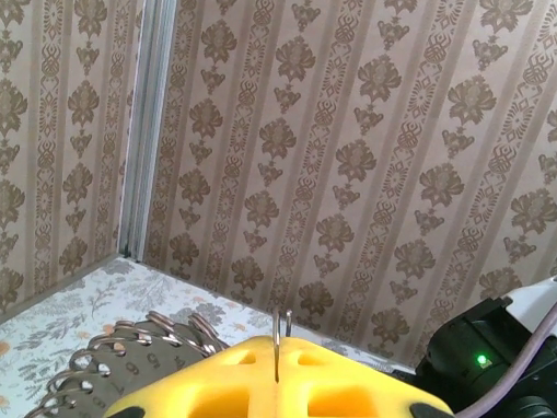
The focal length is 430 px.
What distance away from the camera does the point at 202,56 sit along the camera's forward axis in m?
0.747

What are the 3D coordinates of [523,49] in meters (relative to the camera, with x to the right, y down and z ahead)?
(0.348, -0.226, 0.604)

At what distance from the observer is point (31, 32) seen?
531mm

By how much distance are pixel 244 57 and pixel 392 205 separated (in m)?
0.355

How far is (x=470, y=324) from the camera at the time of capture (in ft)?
1.011

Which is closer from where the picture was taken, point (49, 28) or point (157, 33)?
point (49, 28)

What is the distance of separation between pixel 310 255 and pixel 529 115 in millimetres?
413

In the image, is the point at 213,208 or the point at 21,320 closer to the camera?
the point at 21,320

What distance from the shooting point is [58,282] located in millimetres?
733

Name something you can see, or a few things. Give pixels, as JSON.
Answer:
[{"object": "keyring", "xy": [276, 324]}]

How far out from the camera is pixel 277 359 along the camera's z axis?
79 mm

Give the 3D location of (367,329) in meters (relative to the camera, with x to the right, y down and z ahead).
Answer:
(0.162, 0.222, 0.790)

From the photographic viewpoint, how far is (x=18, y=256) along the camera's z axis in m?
0.629

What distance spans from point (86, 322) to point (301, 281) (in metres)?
0.374

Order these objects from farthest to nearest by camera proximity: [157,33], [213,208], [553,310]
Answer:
[213,208]
[157,33]
[553,310]

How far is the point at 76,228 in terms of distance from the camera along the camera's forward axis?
0.734m

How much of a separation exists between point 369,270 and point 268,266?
18.9 cm

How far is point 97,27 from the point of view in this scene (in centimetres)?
63.6
